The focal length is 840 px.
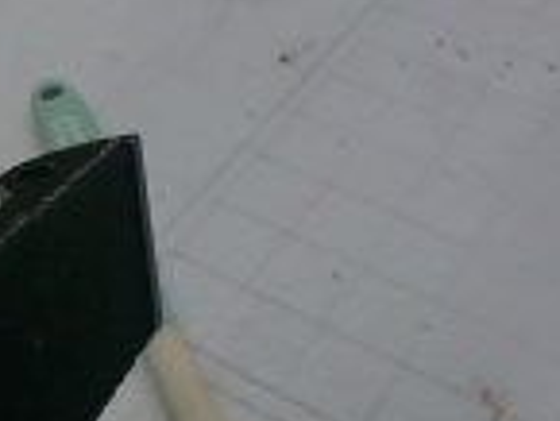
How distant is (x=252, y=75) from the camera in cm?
28.1

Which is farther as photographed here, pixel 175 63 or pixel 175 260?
pixel 175 63

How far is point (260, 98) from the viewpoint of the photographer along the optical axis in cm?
27.4

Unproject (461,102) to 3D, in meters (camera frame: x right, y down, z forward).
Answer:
(0.058, -0.034, 0.261)

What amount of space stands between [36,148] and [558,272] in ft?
0.520

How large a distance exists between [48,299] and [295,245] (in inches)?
6.12

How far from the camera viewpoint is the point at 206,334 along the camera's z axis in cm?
22.4

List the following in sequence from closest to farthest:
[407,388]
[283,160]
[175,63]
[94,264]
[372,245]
[94,264] → [407,388] → [372,245] → [283,160] → [175,63]

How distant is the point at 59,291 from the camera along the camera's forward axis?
0.084 meters

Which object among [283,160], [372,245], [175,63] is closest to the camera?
[372,245]

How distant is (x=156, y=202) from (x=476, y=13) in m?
0.127

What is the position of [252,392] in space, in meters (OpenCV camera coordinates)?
(-0.005, 0.043, 0.211)

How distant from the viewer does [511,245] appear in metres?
0.225

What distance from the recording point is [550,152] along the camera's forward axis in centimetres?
24.3

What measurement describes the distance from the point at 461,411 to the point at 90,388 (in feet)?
0.422

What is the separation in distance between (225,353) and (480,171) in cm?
8.7

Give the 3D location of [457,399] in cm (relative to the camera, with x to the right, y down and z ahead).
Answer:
(4.3, 4.5, 20.1)

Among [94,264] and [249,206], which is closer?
[94,264]

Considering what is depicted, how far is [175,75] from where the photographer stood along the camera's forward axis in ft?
0.937

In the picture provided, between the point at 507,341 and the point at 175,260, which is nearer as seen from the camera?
the point at 507,341

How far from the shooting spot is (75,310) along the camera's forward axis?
8.6 cm

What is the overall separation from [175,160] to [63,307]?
0.588ft

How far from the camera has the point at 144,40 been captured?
0.980 ft
